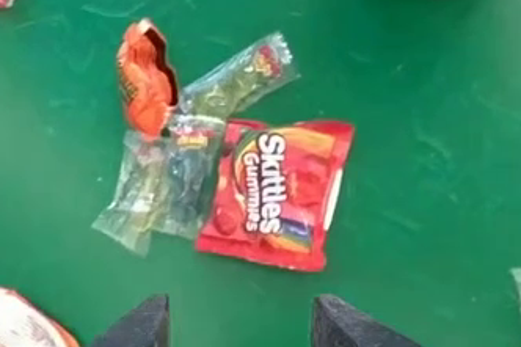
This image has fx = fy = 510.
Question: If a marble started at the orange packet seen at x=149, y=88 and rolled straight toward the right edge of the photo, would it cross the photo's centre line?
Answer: yes

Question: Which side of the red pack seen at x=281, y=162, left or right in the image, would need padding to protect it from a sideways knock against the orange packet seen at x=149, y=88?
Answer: left

